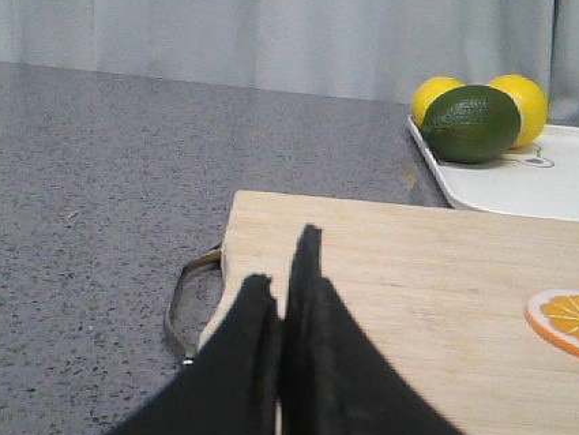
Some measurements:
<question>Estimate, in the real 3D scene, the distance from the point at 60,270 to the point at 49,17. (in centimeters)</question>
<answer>Approximately 48.3 centimeters.</answer>
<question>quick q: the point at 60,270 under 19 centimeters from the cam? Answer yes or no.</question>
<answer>No.</answer>
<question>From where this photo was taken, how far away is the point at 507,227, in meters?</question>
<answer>Approximately 0.409 meters.</answer>
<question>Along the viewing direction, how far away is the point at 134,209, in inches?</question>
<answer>Approximately 16.4 inches.</answer>
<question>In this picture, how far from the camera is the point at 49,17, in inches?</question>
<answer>Approximately 28.6 inches.</answer>
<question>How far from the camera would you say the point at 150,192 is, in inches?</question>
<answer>Approximately 17.5 inches.</answer>
